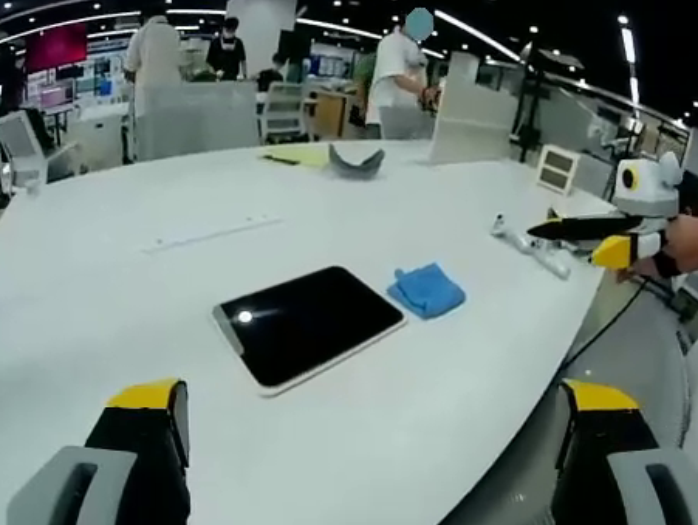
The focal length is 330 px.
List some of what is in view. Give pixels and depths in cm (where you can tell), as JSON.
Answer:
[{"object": "mirror", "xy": [310, 321]}, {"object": "blue cloth", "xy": [427, 288], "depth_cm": 51.0}, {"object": "white counter", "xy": [127, 312], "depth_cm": 38.8}]

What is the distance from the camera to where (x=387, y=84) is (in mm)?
1579

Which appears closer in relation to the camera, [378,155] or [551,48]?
[378,155]

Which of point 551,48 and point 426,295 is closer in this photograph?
point 426,295

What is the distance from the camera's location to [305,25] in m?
4.950

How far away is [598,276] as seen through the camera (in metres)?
0.649

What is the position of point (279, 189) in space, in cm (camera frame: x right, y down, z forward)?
(-18.4, -18.9, 83.5)

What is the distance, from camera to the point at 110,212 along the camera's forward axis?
616 mm

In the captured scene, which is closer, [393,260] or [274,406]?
[274,406]

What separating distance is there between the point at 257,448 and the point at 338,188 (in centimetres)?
73.2

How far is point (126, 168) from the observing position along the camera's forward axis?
873 mm

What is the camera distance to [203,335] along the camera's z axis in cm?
38.7

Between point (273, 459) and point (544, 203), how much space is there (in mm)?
1240

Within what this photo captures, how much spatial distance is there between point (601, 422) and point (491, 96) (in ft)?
5.334

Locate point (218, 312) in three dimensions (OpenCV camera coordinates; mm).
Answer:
(-177, 69, 419)

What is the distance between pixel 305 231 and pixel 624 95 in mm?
6710

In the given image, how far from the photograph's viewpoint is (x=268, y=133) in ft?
9.772

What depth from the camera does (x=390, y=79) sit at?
1.569 metres
